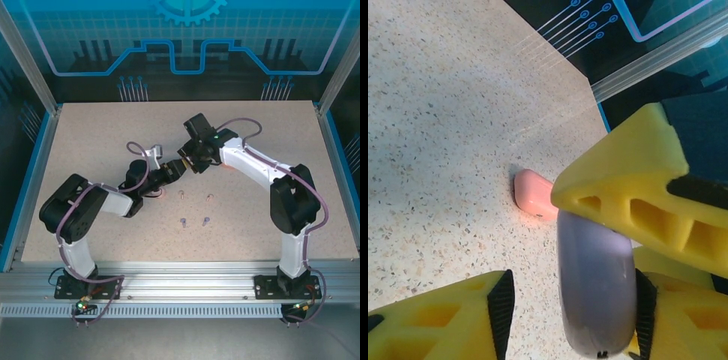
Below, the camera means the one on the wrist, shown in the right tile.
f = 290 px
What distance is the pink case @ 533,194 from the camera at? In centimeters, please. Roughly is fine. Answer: 28cm
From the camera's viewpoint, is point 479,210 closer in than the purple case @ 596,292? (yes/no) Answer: no
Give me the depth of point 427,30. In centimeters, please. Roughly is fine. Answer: 28cm
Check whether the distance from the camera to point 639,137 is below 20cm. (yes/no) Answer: yes
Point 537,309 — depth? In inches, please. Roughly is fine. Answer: 10in
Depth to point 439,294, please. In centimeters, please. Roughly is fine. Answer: 8cm
